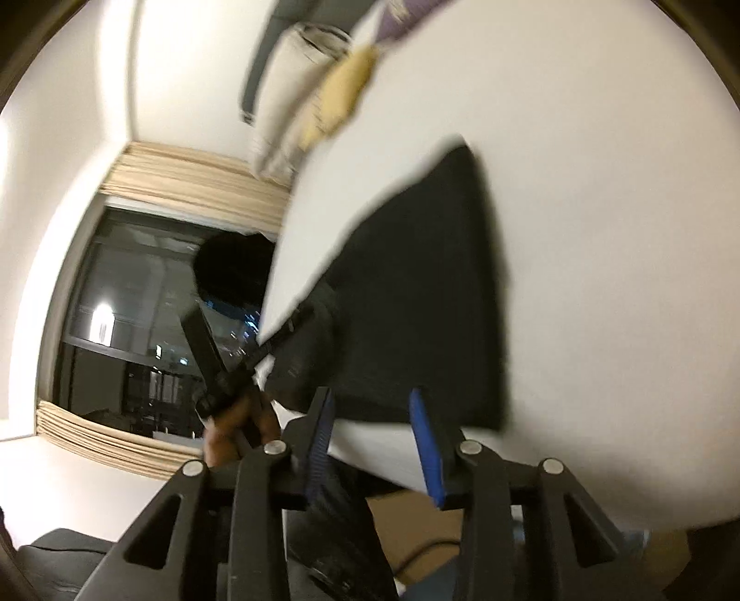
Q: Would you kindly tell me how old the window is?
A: I can't tell its age.
Q: The point at (x=529, y=411) — depth?
A: Maybe 12.6 cm.
Q: How far is the pants near (x=416, y=287) from where the picture was taken?
A: The depth is 23.1 cm.
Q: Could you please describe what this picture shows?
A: A gripper with blue-lined jaws faces a dark folded cloth on a broad white surface with pillows at the far end, while a hand holds another black gripper-like device at the left.
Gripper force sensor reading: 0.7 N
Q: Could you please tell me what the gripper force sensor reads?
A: It reads 0.7 N.
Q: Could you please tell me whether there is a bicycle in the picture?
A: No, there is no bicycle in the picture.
